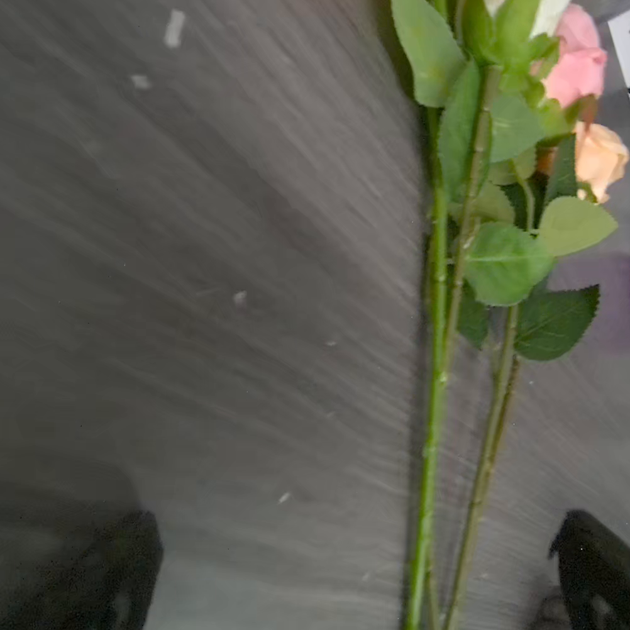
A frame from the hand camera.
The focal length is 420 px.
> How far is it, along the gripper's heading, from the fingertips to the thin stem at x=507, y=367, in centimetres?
Still 10.9 cm.
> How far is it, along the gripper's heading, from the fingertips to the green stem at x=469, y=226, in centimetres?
Still 11.0 cm.
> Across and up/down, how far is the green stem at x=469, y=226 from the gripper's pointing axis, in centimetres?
The gripper should go 5.2 cm to the right and 3.3 cm up.
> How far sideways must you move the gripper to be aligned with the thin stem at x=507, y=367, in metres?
Estimate: 0.078 m to the right.
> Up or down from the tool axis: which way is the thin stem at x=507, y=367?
To aim directly at the thin stem at x=507, y=367, the end effector must shift, in its own frame, down.
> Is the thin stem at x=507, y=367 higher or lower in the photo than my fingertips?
In the photo, the thin stem at x=507, y=367 appears higher than the fingertips.
